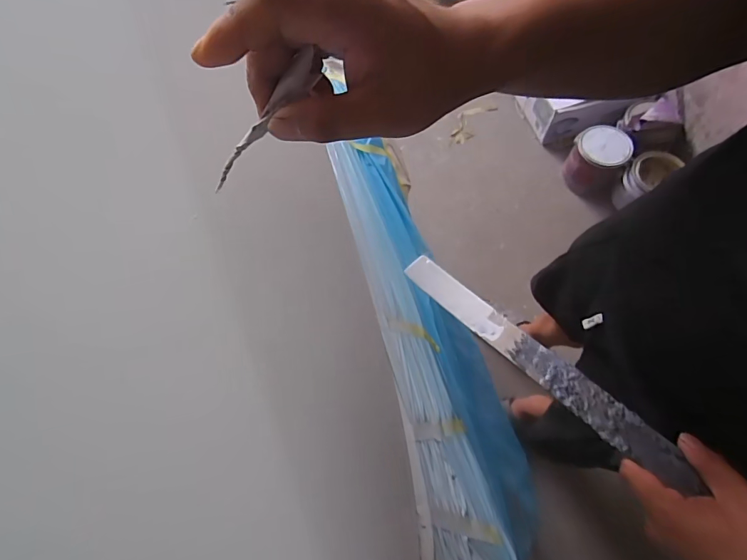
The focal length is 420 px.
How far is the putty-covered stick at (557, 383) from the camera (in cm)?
37.5
